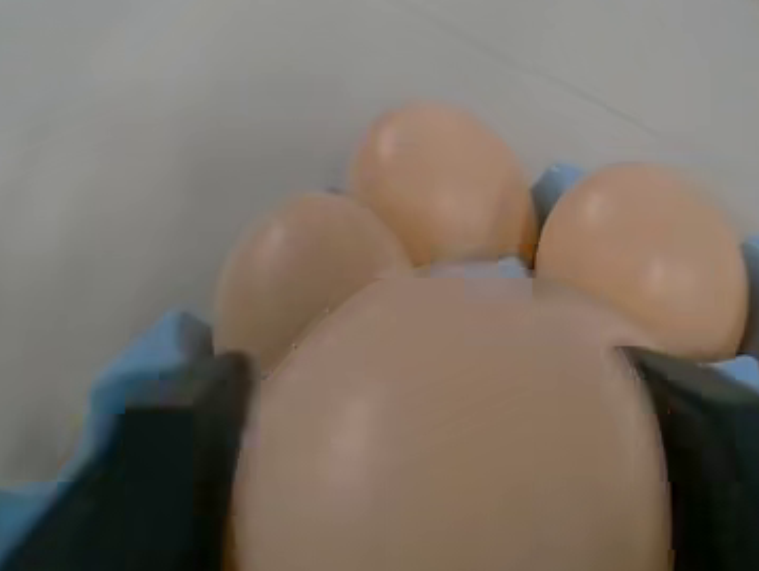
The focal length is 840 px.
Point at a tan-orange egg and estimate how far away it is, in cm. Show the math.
Pixel: (450, 557)
Edge pixels: (234, 531), (666, 561)
Apparent size = √((666 - 234)² + (561 - 531)²) = 433 px
Real size ≈ 3.9 cm
Distance from the camera = focal length × real size / apparent size = 840 × 3.9 / 433 = 7.6 cm
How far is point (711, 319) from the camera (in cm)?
16.8
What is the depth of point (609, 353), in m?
0.085
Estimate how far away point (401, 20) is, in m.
0.324
